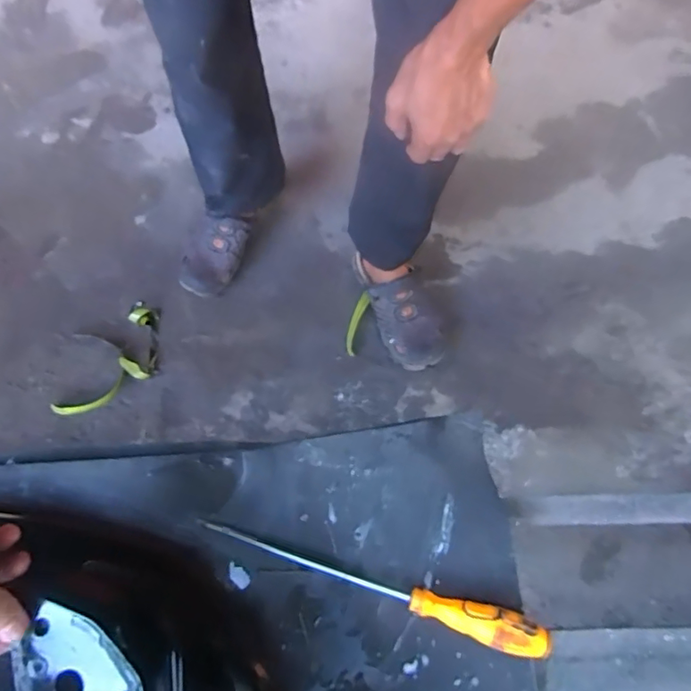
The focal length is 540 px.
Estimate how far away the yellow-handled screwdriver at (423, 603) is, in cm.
44.6
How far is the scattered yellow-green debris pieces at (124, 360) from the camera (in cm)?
94.6
